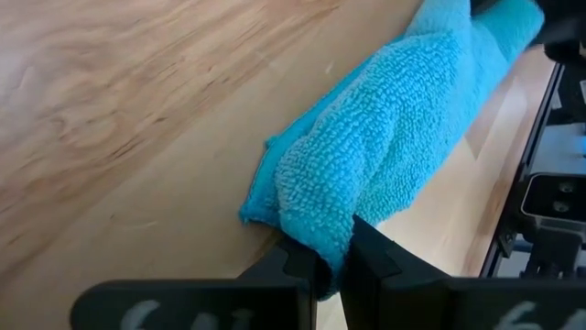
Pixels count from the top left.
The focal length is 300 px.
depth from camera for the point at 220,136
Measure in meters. 0.090
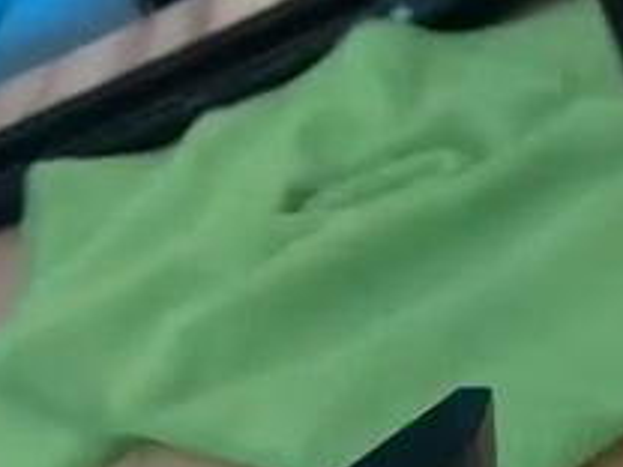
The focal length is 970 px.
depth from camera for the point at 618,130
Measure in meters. 0.330
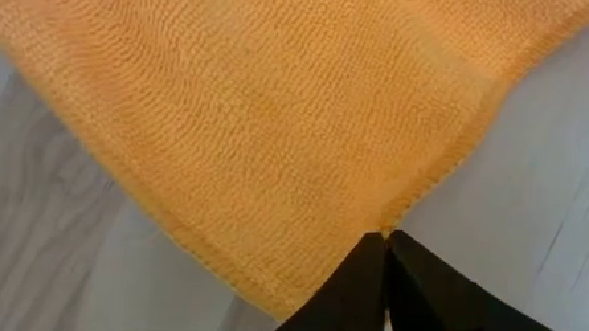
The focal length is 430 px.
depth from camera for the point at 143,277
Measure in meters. 0.139
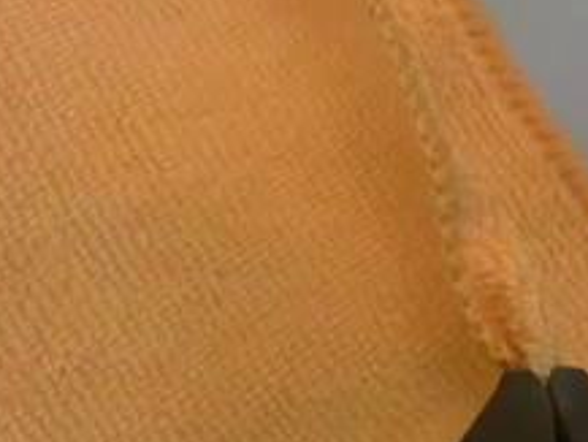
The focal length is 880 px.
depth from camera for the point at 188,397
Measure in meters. 0.134
